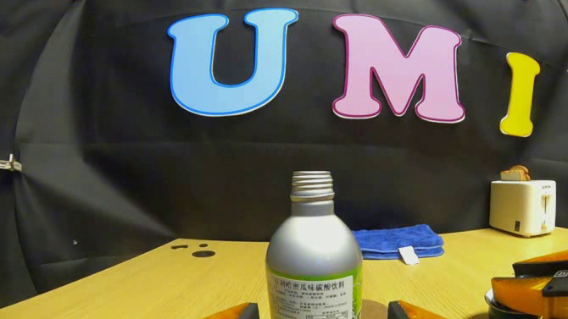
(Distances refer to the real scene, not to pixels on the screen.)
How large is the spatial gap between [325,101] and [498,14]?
0.692 m

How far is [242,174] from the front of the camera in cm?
63.7

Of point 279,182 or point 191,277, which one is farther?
point 279,182

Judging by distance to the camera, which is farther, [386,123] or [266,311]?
[386,123]

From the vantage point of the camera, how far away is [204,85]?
0.616m

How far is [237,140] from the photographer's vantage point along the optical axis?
63.1cm

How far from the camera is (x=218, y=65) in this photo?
24.27 inches

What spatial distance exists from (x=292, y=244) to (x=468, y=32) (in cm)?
85.0

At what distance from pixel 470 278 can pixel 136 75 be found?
0.917 meters

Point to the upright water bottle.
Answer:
(314,304)

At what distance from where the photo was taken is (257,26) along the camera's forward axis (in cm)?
60.9

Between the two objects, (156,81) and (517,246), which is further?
(156,81)

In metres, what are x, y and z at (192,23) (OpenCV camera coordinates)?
(-0.263, -0.420, 0.623)

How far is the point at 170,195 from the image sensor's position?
0.648m

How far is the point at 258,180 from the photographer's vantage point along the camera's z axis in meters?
0.637

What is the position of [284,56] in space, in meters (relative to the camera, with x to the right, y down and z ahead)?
(-0.006, -0.282, 0.610)

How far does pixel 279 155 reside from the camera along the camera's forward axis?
2.066ft

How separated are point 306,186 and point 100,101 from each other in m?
0.762
